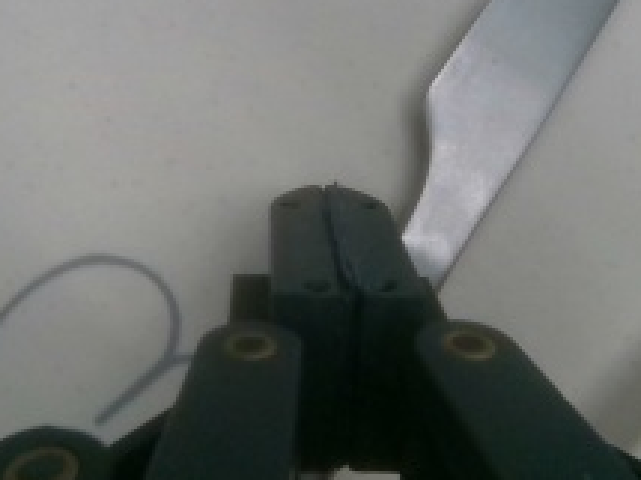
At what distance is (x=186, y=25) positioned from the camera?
0.112 metres

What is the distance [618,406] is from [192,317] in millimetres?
80

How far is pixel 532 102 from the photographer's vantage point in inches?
4.94

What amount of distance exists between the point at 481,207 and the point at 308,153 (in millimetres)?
34

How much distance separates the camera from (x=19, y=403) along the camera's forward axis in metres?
0.106

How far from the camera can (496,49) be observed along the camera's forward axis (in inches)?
4.89

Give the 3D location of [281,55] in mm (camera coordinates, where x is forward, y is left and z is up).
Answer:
(116, 7, 34)

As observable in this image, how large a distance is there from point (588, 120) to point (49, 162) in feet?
0.329

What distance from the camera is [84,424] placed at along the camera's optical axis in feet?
0.354

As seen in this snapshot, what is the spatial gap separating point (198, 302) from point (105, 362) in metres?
0.018

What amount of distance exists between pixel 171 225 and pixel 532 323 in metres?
0.068

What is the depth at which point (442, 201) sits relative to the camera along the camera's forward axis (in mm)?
121

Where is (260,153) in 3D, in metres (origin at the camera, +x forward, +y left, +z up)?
(0.115, 0.011, 0.016)

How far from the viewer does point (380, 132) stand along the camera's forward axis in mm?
119

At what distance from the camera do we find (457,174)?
0.122 meters

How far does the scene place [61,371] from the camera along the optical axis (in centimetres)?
10.7

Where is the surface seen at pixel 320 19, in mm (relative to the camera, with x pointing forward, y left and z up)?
(117, 0, 41)
